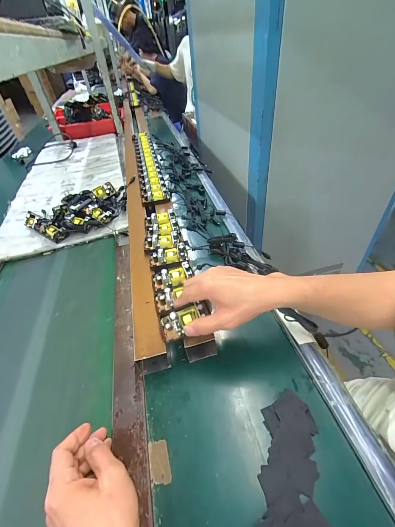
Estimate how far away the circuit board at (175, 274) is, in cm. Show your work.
Edge pixels: (152, 283), (192, 270)
Actual size ≈ 7.9 cm
Apparent size = √((192 - 152)² + (283 - 270)²) = 42 px
Focal length ≈ 250 px
Depth = focal length × actual size / apparent size = 250 × 7.9 / 42 = 47.0 cm
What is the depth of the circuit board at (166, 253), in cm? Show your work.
Edge pixels: (149, 260), (186, 250)
Actual size ≈ 7.9 cm
Apparent size = √((186 - 149)² + (260 - 250)²) = 38 px
Depth = focal length × actual size / apparent size = 250 × 7.9 / 38 = 52.0 cm
